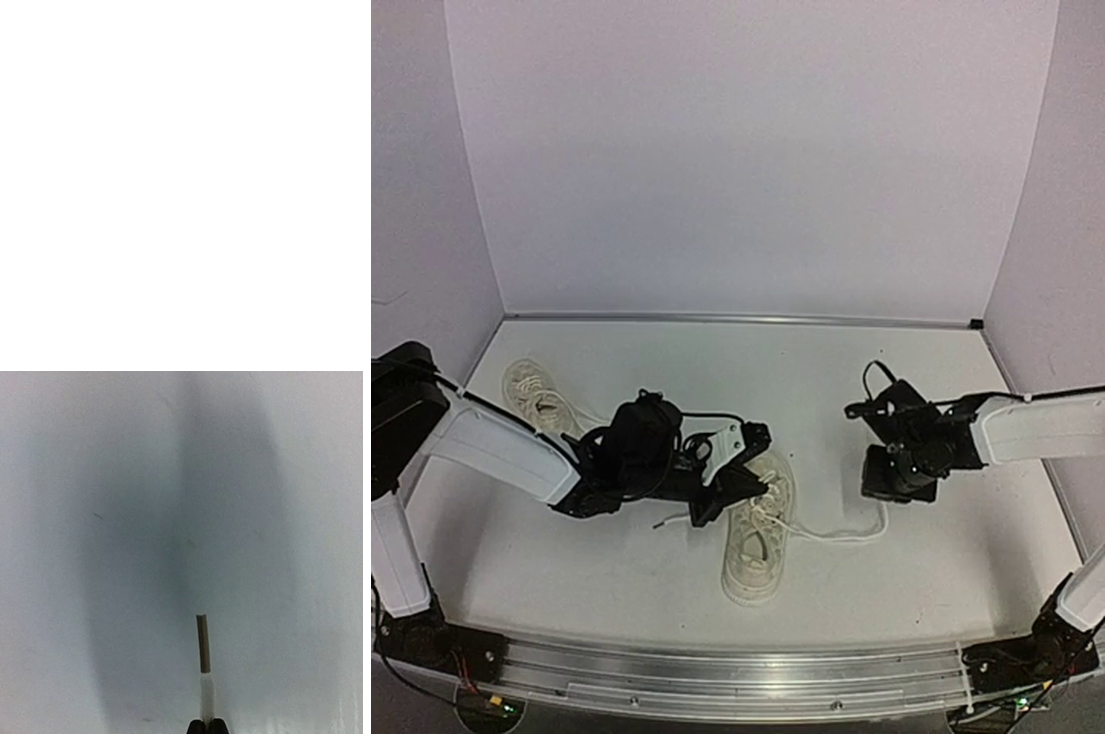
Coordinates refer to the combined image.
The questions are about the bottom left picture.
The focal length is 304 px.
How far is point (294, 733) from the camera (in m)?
0.13
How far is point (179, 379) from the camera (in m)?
0.13
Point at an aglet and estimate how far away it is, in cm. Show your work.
Location: (204, 642)
Endpoints: (201, 614), (206, 673)
Size in the image = √((206 − 201)² + (673 − 614)²) = 59 px
Real size ≈ 2.7 cm
Depth = focal length × real size ÷ size in the image = 304 × 2.7 ÷ 59 = 13.9 cm
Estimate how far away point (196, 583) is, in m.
0.13
